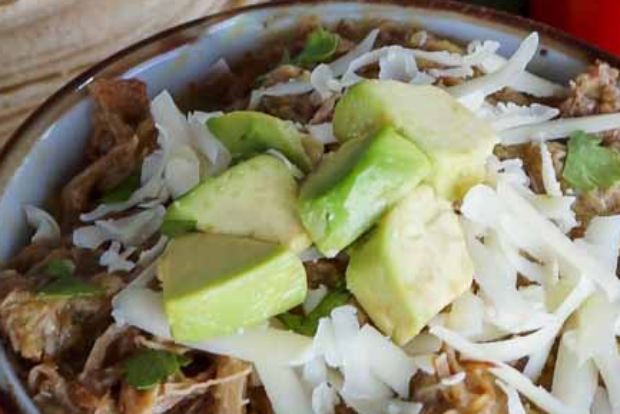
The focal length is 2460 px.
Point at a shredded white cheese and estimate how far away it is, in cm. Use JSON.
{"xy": [596, 122], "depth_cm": 29.2}
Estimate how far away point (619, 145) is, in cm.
29.9
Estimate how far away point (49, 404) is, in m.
0.27
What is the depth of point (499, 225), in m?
0.27
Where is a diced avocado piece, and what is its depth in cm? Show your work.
Position in the image: (423, 128)
Opposite edges: (348, 90), (486, 161)
Apparent size = √((486 - 348)² + (161 - 90)²) = 155 px
True size ≈ 1.7 cm
Depth = focal length × true size / apparent size = 2460 × 1.7 / 155 = 27.0 cm
